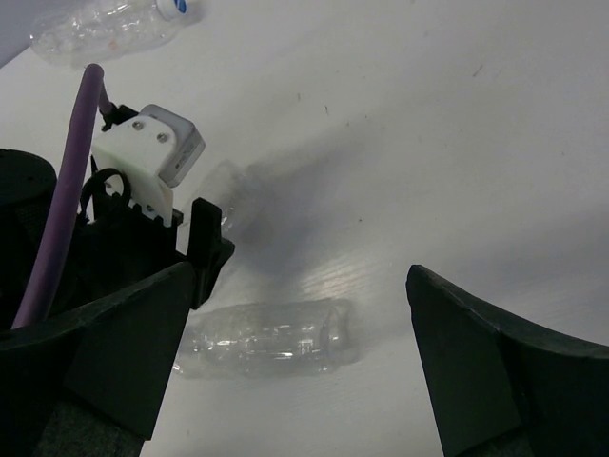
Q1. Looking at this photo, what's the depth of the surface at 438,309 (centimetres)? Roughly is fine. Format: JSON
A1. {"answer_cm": 11}

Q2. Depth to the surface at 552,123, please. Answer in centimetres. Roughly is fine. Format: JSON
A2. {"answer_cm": 32}

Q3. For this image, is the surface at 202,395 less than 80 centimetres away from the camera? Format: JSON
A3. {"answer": true}

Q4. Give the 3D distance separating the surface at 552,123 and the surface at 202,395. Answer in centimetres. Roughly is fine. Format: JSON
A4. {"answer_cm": 43}

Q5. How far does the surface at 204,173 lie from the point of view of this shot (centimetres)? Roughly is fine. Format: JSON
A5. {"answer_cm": 42}

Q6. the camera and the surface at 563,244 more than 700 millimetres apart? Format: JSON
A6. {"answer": false}

